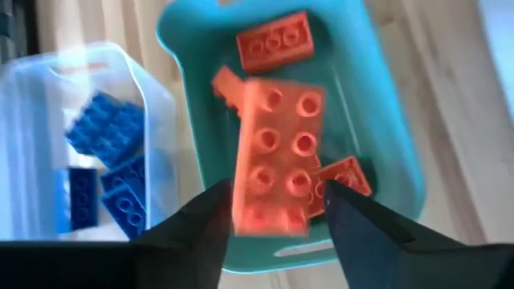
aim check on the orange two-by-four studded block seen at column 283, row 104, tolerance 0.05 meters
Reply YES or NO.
YES.
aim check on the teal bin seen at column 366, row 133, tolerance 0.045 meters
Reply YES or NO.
NO.
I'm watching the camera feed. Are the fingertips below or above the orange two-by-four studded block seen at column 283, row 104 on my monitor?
In the image, the fingertips are below the orange two-by-four studded block seen at column 283, row 104.
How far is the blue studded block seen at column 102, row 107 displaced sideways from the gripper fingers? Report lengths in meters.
Should be 0.172 meters left.
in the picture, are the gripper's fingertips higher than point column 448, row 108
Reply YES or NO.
NO.
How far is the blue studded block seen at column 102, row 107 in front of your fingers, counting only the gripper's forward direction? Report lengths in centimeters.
Estimated 16.6 centimeters.
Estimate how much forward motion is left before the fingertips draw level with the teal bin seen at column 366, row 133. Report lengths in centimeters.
Close to 11.6 centimeters.
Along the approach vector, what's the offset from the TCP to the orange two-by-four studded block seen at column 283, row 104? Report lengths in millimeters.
Approximately 15 millimeters.
